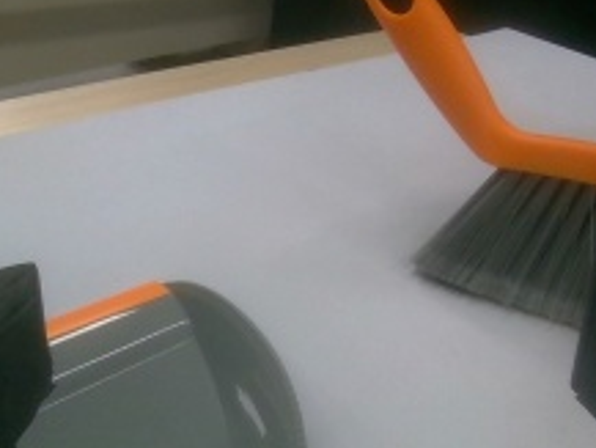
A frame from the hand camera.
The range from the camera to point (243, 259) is 28.9 centimetres.
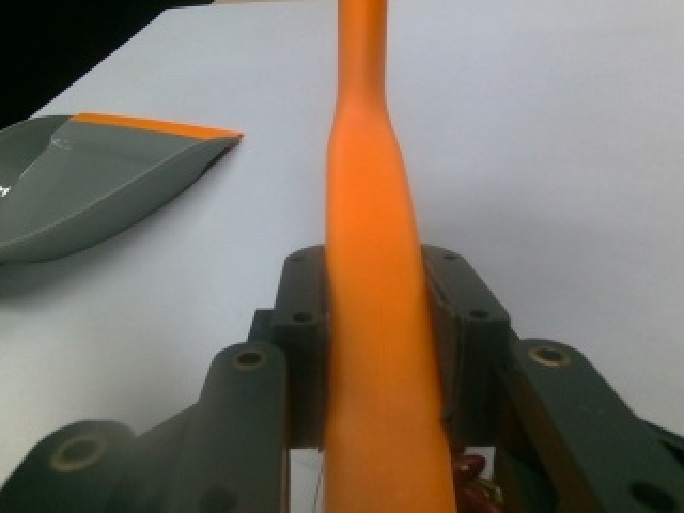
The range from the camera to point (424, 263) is 9.9 centimetres.
